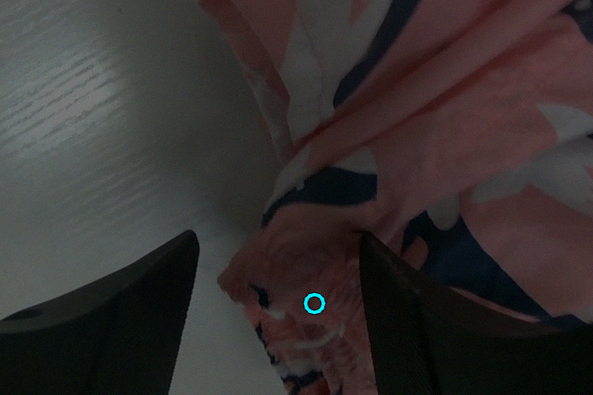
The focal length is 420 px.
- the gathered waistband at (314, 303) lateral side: right
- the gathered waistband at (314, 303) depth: 150mm
